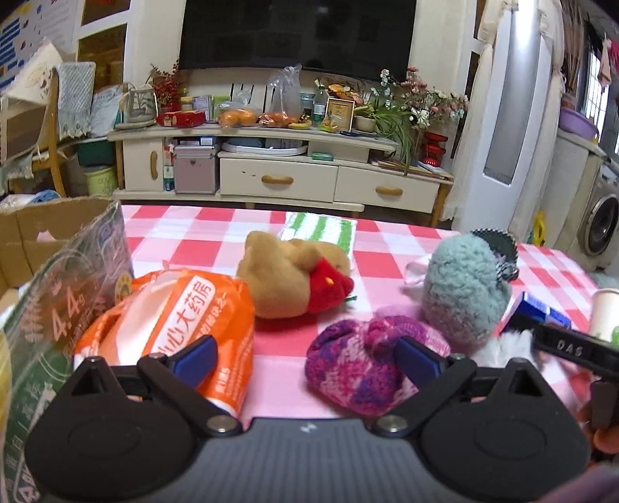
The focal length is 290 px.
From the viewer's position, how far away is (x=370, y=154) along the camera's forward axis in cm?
120.8

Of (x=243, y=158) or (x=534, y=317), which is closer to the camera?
(x=534, y=317)

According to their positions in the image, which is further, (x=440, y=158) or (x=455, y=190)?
(x=440, y=158)

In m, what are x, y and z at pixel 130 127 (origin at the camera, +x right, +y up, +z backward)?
(-0.824, 0.676, -1.035)

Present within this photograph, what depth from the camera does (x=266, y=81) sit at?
3.854ft

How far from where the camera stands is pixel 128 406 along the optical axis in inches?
2.22

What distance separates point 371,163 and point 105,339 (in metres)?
1.276

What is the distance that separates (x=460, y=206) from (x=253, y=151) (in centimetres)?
99.7

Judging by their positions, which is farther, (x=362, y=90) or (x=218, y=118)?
(x=362, y=90)

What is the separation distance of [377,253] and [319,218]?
0.267ft

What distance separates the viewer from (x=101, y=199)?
16.8 cm

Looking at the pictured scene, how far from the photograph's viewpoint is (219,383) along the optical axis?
0.418 feet

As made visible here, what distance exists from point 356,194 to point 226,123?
2.110 feet

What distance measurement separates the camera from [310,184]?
1.213m

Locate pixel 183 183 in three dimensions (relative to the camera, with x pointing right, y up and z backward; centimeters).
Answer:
(-55.5, 39.6, -116.4)

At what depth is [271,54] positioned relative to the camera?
1.058 metres

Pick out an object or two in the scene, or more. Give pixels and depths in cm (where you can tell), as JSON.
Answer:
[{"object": "green striped cloth", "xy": [321, 232], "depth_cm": 31.9}, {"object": "teal fluffy bag", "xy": [464, 290], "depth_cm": 14.9}, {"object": "orange plastic bag", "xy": [170, 321], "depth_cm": 12.2}, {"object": "cardboard box", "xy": [35, 232]}, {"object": "brown plush bear", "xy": [293, 274], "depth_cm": 19.9}, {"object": "pink-purple knit pouch", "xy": [363, 363], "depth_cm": 14.3}]

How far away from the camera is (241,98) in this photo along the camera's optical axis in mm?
1185
